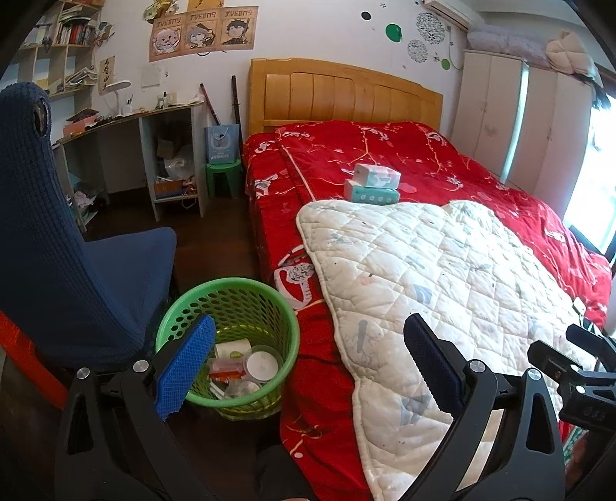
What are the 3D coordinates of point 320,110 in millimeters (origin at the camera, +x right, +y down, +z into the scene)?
(80, -1040, 1572)

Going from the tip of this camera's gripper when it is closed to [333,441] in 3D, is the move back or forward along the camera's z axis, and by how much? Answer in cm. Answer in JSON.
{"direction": "forward", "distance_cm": 9.5}

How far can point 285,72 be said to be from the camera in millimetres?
1361

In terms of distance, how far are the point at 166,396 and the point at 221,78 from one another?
1.941 m

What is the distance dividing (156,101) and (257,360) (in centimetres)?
191.5

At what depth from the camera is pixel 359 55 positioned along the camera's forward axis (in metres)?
1.441

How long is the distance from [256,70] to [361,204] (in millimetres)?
1413

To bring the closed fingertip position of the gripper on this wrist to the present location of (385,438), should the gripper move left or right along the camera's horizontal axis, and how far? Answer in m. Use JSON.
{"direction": "right", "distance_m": 0.088}

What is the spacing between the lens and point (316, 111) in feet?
5.159

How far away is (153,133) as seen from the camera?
118.3cm

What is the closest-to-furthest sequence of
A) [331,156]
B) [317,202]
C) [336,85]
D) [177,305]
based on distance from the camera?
[177,305], [317,202], [331,156], [336,85]

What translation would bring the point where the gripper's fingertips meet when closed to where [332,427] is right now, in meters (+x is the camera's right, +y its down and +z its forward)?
(0.030, 0.196, 0.113)

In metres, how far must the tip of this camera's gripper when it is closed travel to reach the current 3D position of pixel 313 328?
0.279

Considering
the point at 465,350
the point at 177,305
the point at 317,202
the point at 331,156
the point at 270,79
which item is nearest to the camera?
the point at 465,350

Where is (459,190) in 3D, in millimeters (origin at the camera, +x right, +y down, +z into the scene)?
(723, -284, 964)

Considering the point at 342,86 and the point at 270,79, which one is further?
the point at 342,86

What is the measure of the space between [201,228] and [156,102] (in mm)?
1125

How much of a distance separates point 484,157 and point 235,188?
226.1 centimetres

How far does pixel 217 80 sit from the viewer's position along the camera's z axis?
1.346 metres

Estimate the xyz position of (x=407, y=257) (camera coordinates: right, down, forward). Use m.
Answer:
(0.192, 0.017, 0.442)

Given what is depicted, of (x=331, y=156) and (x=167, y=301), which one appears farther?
(x=331, y=156)

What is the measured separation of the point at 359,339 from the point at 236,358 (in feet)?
1.083

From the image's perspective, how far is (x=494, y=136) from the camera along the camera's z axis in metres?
1.509

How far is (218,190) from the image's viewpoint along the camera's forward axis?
170.1cm

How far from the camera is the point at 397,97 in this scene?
64.40 inches

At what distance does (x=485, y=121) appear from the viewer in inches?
60.50
